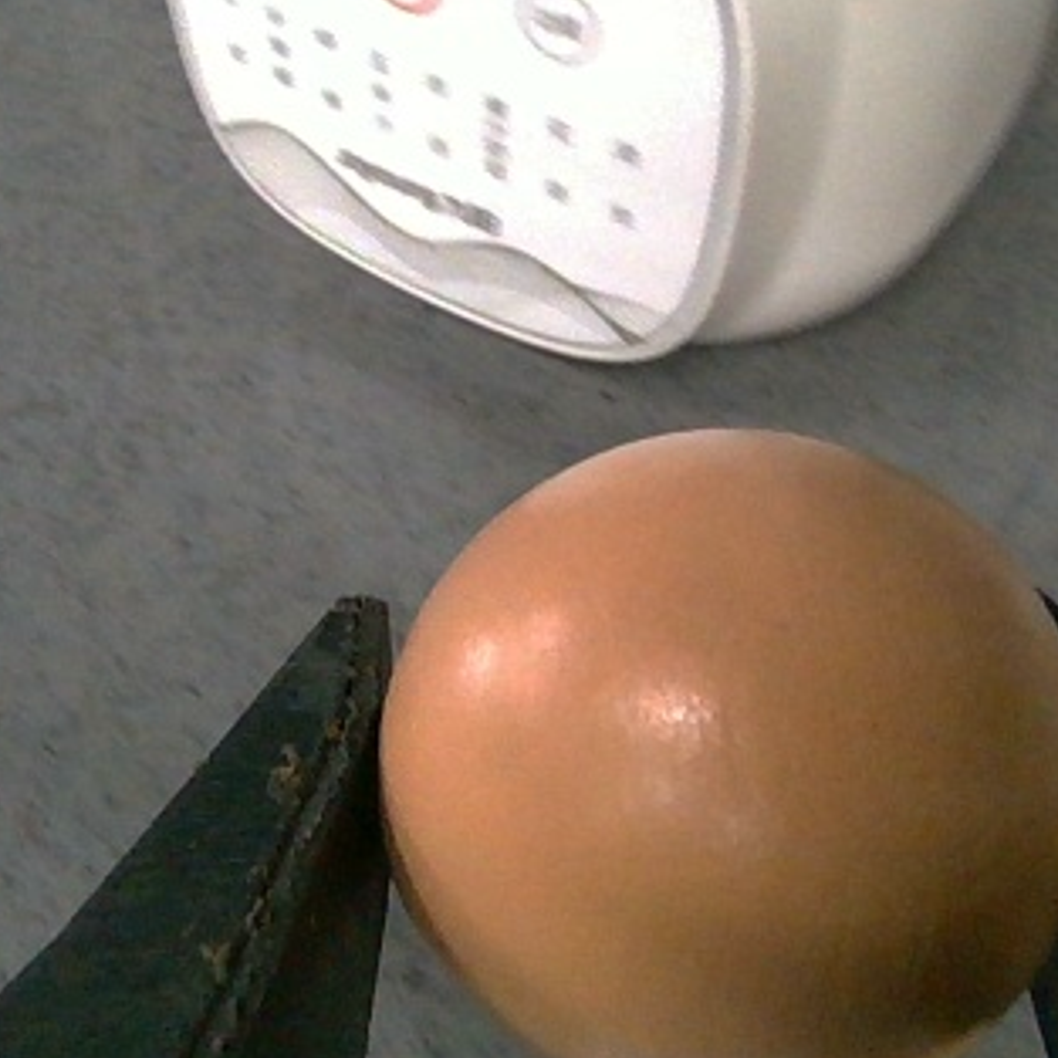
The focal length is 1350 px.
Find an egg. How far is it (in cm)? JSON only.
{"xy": [731, 762], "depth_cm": 7.0}
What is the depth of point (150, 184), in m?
0.396
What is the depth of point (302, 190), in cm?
33.7
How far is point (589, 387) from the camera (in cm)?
34.3
